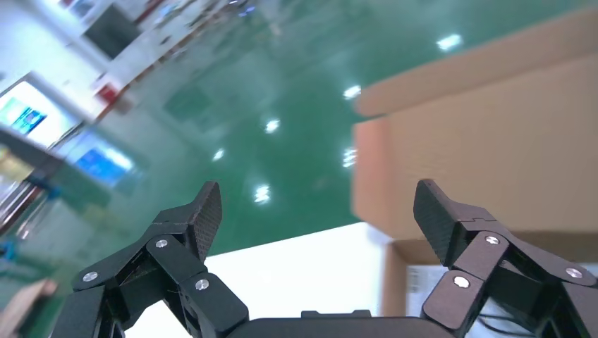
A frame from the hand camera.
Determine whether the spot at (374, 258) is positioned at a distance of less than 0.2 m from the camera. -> nope
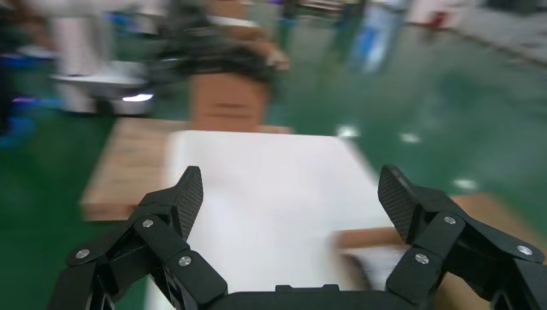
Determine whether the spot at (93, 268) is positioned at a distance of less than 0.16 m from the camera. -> yep
